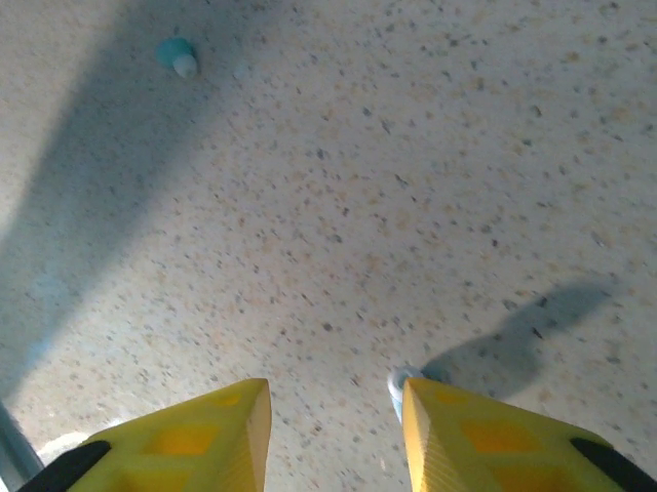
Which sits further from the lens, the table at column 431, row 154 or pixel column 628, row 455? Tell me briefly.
The farther one is the table at column 431, row 154.
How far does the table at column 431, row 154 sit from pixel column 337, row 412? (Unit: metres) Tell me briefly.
They're about 0.108 m apart.
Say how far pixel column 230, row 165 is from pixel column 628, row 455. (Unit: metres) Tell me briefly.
The distance is about 0.192 m.
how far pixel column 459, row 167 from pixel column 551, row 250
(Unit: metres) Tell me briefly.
It's about 0.042 m.
